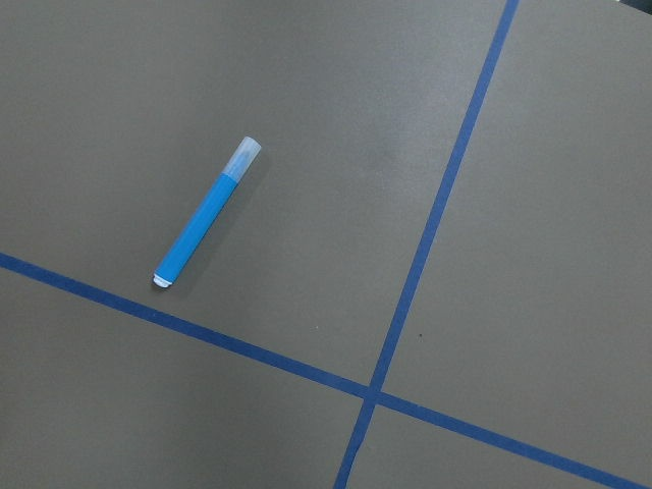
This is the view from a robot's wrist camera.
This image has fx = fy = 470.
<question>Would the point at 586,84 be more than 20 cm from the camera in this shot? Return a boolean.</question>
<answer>true</answer>
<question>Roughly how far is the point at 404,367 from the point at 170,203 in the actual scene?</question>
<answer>22.6 cm</answer>
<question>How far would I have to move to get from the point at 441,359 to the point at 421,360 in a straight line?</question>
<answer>1.7 cm</answer>
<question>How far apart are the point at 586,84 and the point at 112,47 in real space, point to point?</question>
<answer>40.4 cm</answer>
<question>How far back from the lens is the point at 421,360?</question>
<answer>37.6 cm</answer>
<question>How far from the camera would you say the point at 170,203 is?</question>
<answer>37.0 cm</answer>
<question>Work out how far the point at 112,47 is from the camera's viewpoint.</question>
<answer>37.9 cm</answer>
